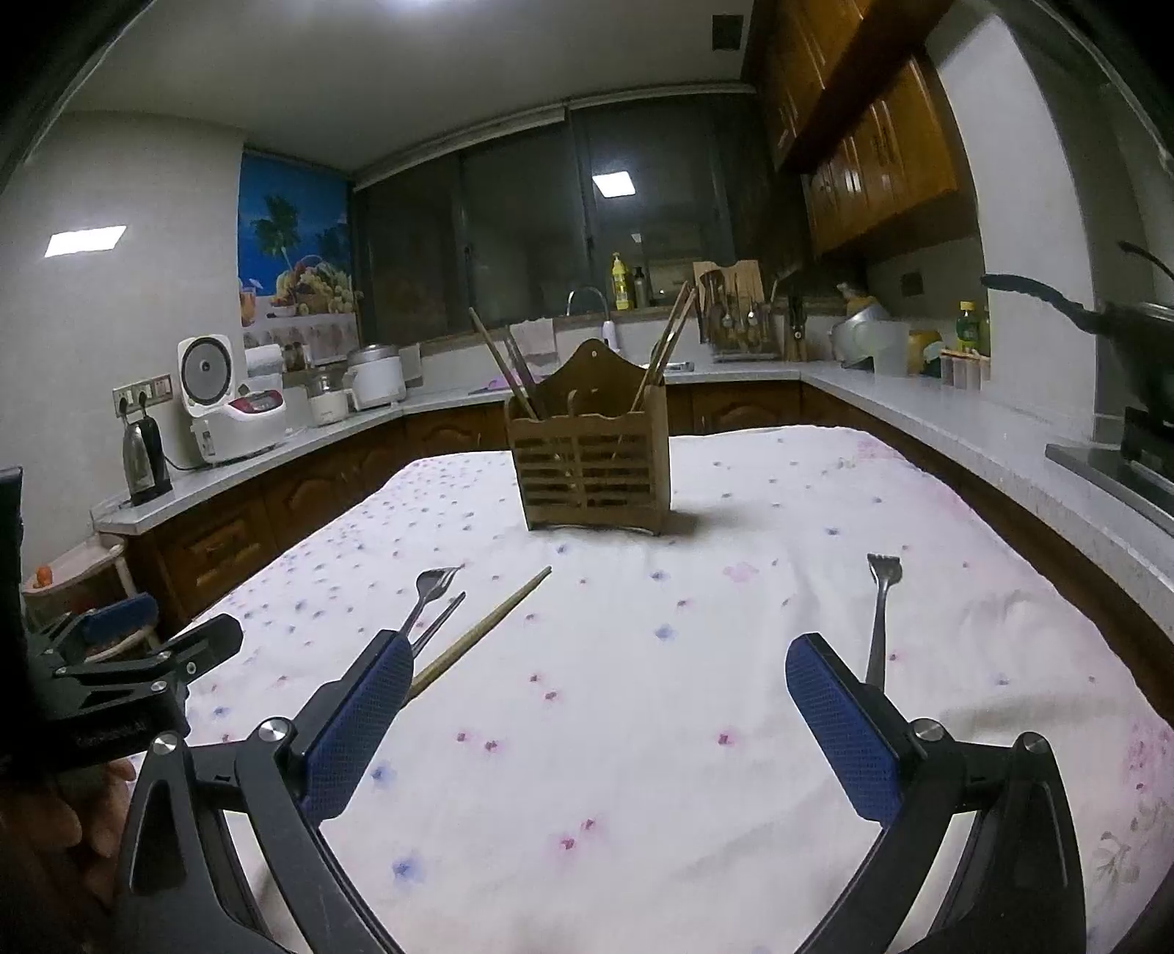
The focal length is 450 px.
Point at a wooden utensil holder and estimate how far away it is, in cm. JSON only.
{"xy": [593, 465], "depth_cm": 42.1}
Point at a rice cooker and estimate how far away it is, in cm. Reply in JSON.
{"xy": [230, 428], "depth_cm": 97.4}
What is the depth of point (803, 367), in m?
1.358
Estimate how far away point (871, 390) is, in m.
0.821
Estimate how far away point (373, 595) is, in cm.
36.0
